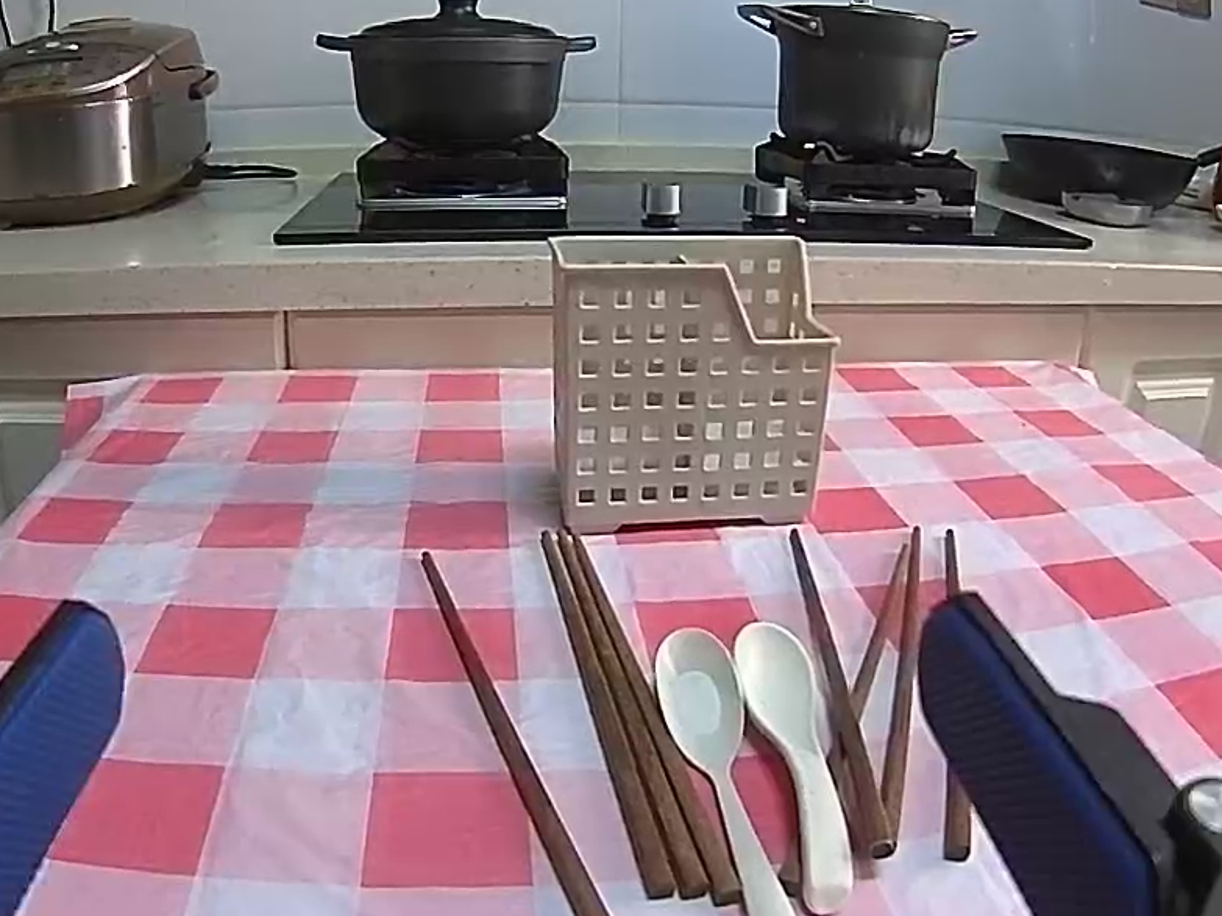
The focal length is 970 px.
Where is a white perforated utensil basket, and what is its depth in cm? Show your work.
Position in the image: (695, 358)
Endpoints: (555, 386), (829, 379)
Size in pixels = sqrt((829 - 555)^2 + (386 - 379)^2) = 274 px
Physical size ≈ 14.7 cm
Distance from the camera = focal length * physical size / size in pixels = 970 * 14.7 / 274 = 52.0 cm
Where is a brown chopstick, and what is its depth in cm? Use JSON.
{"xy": [582, 893], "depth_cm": 27.0}
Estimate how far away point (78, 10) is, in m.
1.232
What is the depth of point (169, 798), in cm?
30.9
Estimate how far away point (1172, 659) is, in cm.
36.2
